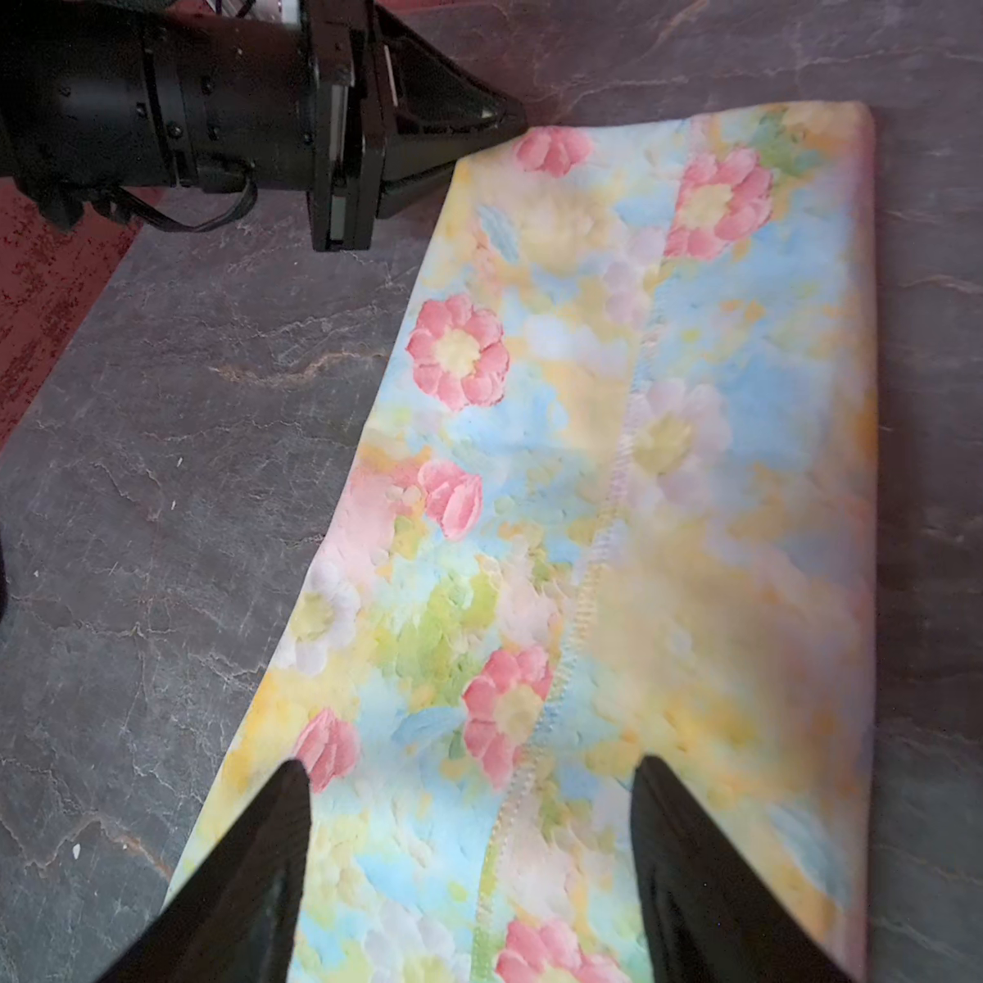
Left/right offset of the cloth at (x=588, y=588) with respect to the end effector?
The left-right offset of the cloth at (x=588, y=588) with respect to the end effector is 0.043 m to the right.
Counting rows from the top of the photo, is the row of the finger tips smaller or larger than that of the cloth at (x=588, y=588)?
The row number is larger for the finger tips.
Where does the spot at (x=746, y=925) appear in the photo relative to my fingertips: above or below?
The spot at (x=746, y=925) appears below the fingertips in the photo.
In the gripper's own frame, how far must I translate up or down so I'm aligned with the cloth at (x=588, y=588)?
The gripper's vertical error to the cloth at (x=588, y=588), expressed in its own frame, is 0.029 m down.
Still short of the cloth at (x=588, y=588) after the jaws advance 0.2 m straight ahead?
No.
